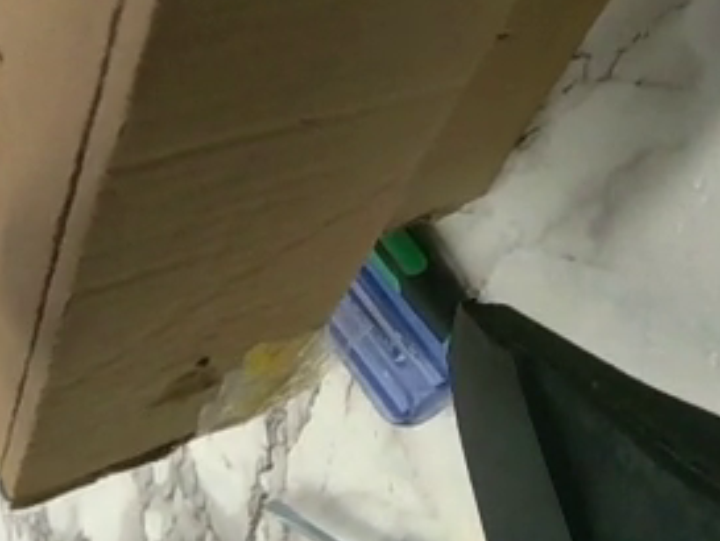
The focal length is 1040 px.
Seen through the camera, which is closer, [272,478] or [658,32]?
[658,32]

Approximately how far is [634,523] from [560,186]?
14.2cm

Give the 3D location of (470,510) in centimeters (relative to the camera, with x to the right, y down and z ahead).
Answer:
(2.7, 6.1, 27.8)

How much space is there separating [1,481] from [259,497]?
0.649 feet

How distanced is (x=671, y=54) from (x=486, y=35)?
6.7 cm

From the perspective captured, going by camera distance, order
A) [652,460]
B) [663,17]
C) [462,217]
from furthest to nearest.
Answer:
[462,217], [663,17], [652,460]

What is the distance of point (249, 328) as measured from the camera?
0.561 feet

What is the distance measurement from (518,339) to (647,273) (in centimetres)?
9.8

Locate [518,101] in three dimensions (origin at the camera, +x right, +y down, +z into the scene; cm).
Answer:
(3.1, -3.4, 21.4)

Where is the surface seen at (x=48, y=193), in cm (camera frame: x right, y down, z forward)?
(-4.0, -1.0, 12.9)

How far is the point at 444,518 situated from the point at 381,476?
0.025 metres

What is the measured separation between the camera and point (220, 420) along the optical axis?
0.637 feet

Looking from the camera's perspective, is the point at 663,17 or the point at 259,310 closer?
the point at 259,310

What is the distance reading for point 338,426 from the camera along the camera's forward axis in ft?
1.032

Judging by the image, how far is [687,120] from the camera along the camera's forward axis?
201mm

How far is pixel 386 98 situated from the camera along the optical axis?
0.141 metres

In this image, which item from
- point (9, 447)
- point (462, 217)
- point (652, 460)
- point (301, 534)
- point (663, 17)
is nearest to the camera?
point (652, 460)

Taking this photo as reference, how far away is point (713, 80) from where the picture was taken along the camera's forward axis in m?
0.195

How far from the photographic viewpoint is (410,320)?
26.4 centimetres

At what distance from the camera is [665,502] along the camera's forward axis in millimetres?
86

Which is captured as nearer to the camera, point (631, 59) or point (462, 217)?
point (631, 59)

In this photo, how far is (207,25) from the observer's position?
106 mm
